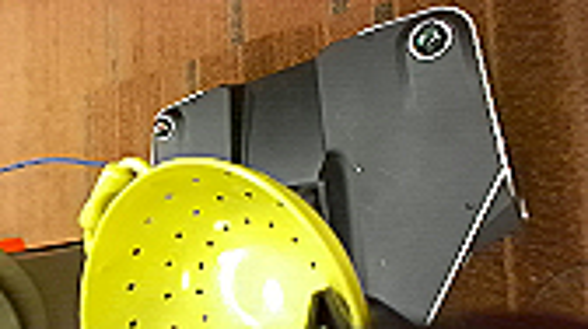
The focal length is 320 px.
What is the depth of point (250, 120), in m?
0.615
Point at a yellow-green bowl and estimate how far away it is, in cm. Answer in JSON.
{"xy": [211, 253], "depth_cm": 15.8}
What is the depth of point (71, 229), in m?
1.329
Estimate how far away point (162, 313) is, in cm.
15.1
